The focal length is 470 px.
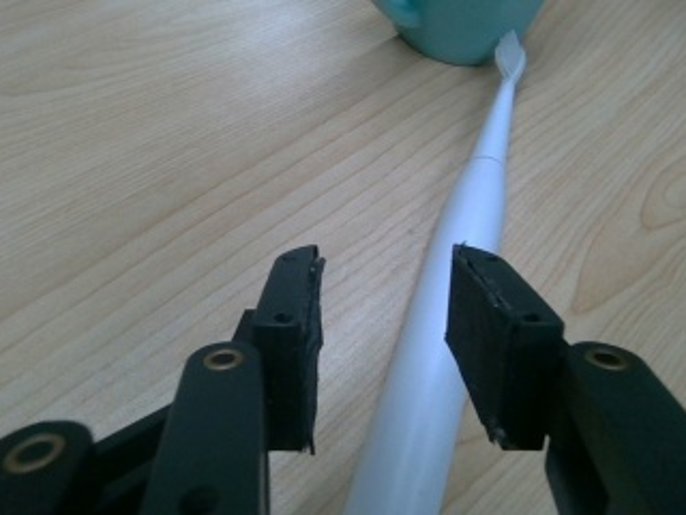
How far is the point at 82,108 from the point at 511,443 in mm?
216

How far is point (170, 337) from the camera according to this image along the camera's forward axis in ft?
0.520

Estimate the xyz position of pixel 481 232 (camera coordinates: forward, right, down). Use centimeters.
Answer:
(17.4, 5.1, -0.9)

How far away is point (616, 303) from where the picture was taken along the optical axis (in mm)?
178

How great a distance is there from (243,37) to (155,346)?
163 mm

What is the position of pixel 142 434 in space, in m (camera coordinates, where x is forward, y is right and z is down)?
(0.065, -0.028, 0.025)

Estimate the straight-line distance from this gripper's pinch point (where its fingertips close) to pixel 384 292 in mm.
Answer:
61

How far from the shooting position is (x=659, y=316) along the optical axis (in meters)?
0.177

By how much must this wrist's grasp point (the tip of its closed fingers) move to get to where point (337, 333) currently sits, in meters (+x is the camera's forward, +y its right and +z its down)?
(0.051, -0.011, 0.020)

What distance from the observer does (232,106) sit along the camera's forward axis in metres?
0.211

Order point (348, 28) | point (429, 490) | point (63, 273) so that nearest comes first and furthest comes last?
1. point (429, 490)
2. point (63, 273)
3. point (348, 28)

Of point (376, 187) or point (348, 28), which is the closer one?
point (376, 187)

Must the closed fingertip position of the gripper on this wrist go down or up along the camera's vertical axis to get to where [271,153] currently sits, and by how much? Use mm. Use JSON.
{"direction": "up", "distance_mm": 51}

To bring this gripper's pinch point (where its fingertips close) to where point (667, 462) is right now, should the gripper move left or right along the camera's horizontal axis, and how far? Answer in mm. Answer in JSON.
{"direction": "right", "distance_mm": 27}

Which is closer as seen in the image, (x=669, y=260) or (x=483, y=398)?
(x=483, y=398)

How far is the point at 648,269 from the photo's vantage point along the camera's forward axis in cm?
18.7

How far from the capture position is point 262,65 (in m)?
0.225

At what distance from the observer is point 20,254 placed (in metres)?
0.169

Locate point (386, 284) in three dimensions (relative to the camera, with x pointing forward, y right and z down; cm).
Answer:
(17.5, 1.6, 1.0)

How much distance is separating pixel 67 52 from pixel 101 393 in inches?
6.68

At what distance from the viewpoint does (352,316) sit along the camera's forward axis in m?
0.167

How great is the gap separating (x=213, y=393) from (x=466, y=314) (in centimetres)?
5.0

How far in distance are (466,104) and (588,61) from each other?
80 millimetres

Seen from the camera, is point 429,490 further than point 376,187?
No

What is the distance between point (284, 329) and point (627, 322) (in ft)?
0.506

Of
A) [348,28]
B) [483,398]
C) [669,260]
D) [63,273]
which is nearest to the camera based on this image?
[483,398]

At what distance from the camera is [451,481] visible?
0.144 m
